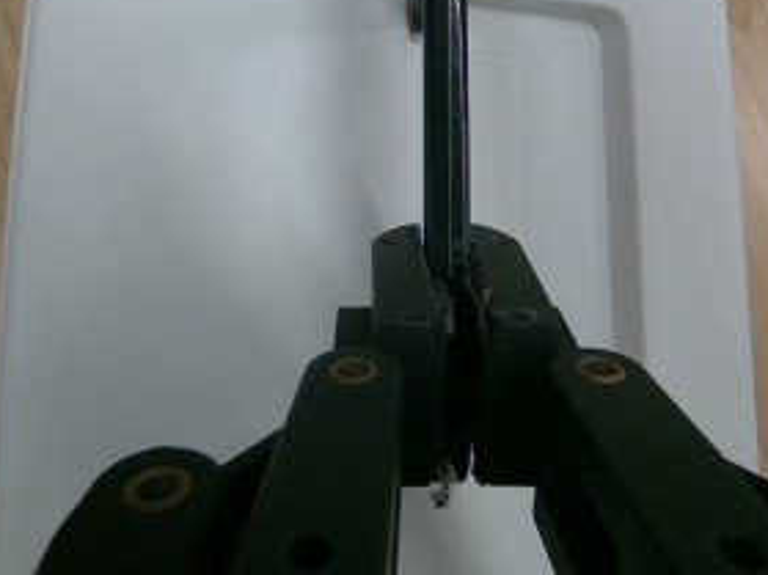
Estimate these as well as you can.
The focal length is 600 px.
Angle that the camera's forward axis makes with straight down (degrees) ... 11
